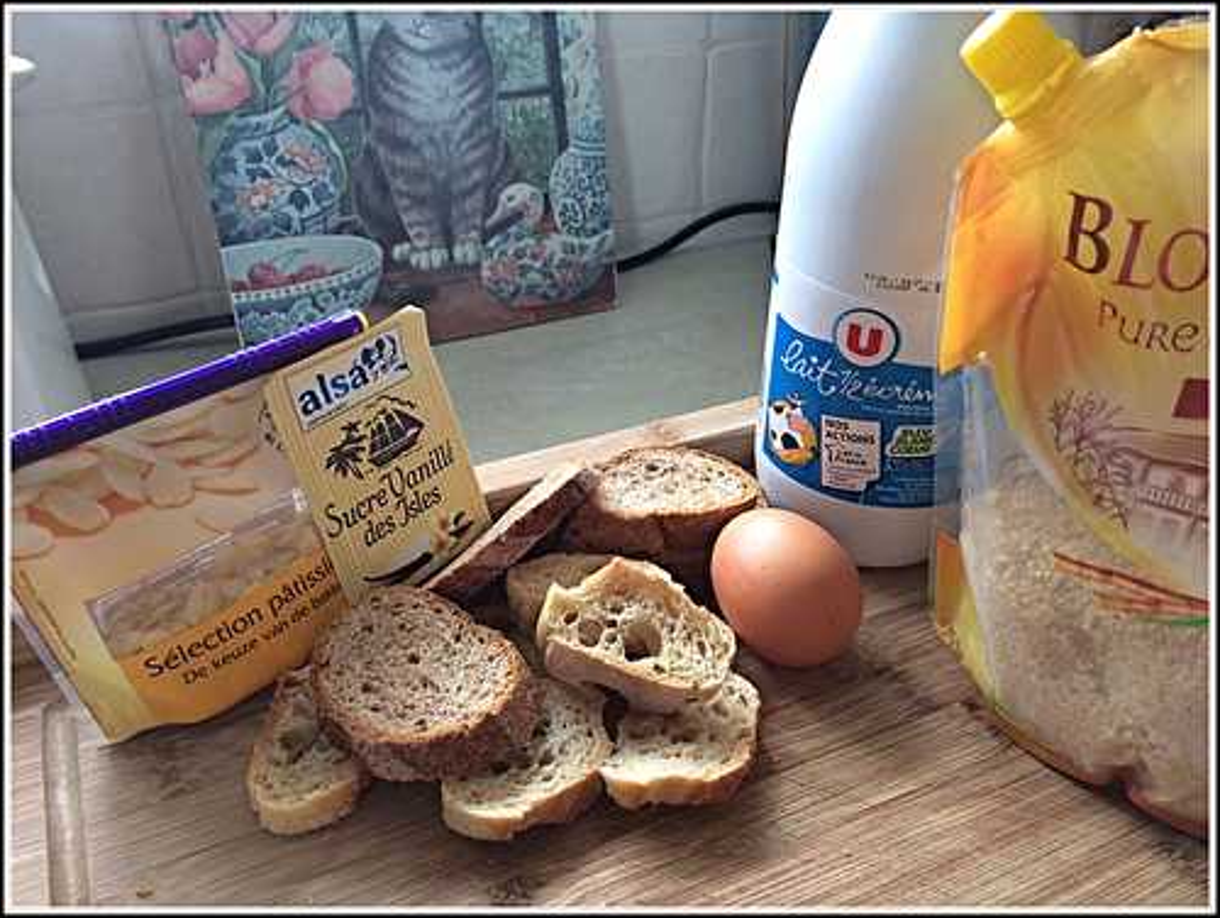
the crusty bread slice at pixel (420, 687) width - 2.4 inches
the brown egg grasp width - 1.8 inches
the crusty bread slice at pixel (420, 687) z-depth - 24.1 inches
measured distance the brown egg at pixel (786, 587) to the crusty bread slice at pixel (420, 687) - 5.0 inches
